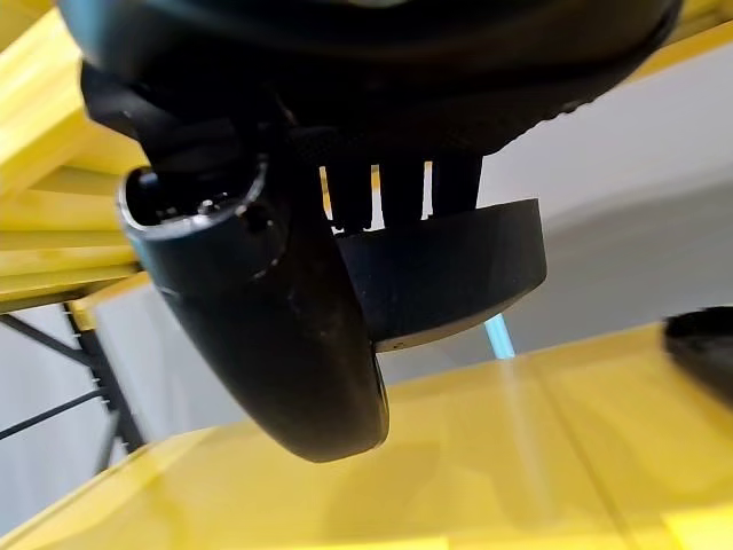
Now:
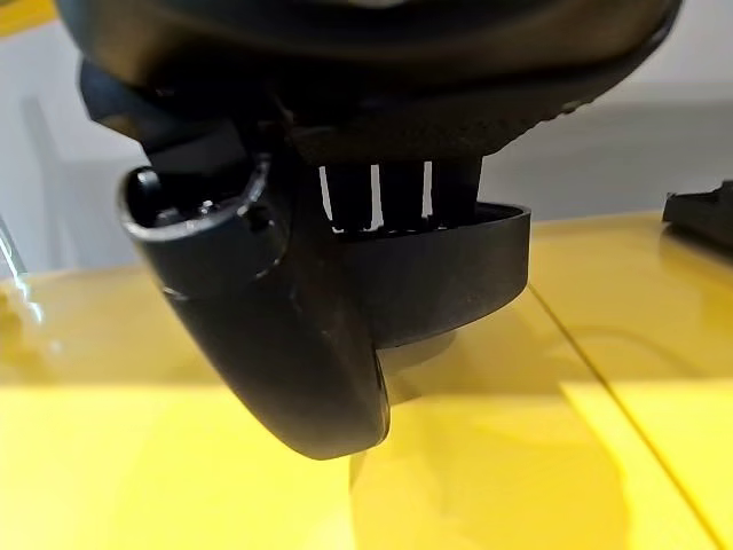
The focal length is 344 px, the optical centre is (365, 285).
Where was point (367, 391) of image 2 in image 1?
on the gripper
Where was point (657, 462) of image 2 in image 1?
out of view
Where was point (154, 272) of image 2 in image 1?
on the gripper
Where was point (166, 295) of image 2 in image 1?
on the gripper
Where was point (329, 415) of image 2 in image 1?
on the gripper
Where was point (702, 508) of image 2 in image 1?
out of view
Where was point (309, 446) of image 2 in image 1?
on the gripper
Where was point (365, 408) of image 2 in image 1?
on the gripper
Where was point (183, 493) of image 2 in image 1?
out of view
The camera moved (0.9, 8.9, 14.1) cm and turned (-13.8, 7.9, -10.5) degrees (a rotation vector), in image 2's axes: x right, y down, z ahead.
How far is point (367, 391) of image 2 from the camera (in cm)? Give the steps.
In image 1: it moves with the camera, so can't triangulate
Estimated depth ≈ 6.9 cm
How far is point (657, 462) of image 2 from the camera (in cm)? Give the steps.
In image 1: out of view, so can't triangulate
Estimated depth ≈ 12.9 cm
